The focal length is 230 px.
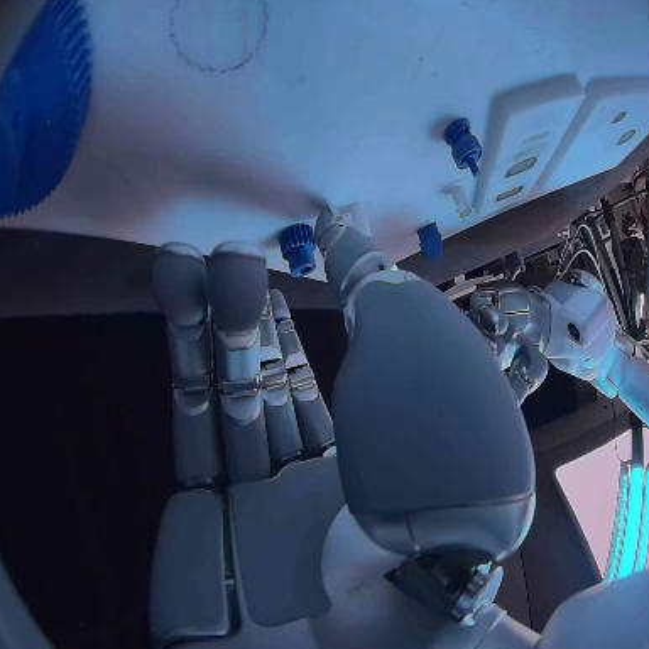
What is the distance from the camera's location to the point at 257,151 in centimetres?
7.2

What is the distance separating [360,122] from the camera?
0.238 feet

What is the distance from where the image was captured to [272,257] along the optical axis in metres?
0.155

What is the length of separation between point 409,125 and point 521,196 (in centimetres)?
16.1

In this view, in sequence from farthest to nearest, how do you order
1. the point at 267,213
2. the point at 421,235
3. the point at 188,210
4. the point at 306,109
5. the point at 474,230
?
the point at 474,230
the point at 421,235
the point at 267,213
the point at 188,210
the point at 306,109

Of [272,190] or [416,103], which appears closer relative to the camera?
[416,103]

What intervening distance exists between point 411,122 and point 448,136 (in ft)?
0.073

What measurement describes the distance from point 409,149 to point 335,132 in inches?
1.61

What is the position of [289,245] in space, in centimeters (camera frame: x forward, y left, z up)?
(12.7, 2.0, 3.6)

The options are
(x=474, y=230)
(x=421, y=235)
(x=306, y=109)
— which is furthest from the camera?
(x=474, y=230)

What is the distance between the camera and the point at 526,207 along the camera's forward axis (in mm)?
191

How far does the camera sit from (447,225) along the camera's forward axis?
0.190 meters

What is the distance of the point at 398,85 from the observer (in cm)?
5.9

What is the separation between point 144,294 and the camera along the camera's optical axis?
0.436ft

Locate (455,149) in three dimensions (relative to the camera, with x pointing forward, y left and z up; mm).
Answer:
(80, -58, 64)

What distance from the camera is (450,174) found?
0.115 m

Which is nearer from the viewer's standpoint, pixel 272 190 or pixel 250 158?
pixel 250 158

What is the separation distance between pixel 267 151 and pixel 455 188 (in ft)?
0.411

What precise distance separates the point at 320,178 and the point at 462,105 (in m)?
0.069

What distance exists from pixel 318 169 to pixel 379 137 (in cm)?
2.8

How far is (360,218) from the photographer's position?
0.411ft

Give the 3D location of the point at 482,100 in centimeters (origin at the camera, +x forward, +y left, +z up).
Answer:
(6.4, -6.6, 7.8)

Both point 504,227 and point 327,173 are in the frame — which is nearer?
point 327,173
